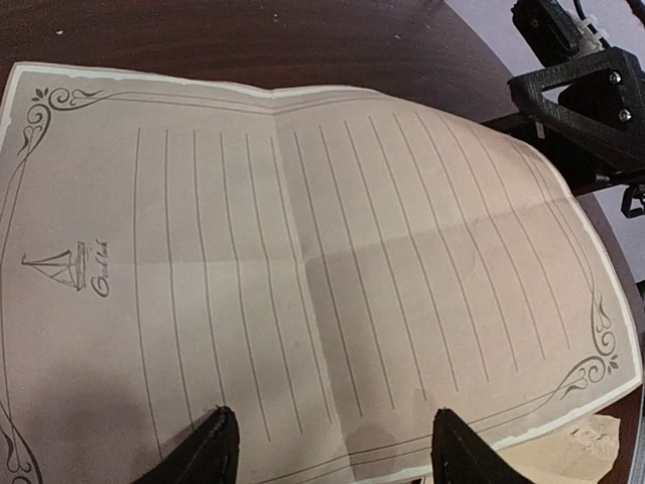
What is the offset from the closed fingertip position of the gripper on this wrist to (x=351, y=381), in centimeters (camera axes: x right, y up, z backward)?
(0.6, 0.7, -2.3)

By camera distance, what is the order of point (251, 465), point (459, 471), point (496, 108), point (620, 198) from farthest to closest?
1. point (620, 198)
2. point (496, 108)
3. point (251, 465)
4. point (459, 471)

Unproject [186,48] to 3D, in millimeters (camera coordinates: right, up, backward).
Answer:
(-75, 106, -144)

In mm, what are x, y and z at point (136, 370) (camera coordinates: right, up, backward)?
(-59, -36, -87)

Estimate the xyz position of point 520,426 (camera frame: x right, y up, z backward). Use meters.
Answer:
(0.070, -0.064, -0.101)

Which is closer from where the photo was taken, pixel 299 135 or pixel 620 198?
pixel 299 135

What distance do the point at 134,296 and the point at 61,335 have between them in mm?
28

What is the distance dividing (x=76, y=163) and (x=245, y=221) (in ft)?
0.231

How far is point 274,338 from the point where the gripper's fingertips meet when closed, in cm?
3.7

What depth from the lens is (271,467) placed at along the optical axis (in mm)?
94

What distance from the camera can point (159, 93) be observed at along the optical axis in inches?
4.99

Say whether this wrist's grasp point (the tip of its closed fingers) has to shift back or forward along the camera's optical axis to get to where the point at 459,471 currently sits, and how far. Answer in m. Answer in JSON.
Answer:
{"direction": "back", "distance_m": 0.023}

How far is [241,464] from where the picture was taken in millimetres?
90

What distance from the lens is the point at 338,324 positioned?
4.83 inches

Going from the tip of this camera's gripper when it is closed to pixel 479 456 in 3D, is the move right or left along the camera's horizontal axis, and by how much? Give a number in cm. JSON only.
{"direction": "right", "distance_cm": 3.3}

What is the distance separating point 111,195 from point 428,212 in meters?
0.121

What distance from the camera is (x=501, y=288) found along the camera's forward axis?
12.0 centimetres

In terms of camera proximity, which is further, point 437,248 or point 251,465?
point 437,248

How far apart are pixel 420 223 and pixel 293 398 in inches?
3.21

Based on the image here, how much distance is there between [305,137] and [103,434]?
142 mm

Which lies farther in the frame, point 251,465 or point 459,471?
point 251,465

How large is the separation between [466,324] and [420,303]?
1.9 cm

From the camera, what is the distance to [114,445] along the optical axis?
2.94 inches

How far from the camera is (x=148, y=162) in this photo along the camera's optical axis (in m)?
0.113

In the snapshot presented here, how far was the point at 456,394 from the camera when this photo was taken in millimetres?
109

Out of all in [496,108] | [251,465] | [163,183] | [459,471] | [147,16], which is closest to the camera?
[459,471]

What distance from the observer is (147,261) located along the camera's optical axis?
100 millimetres
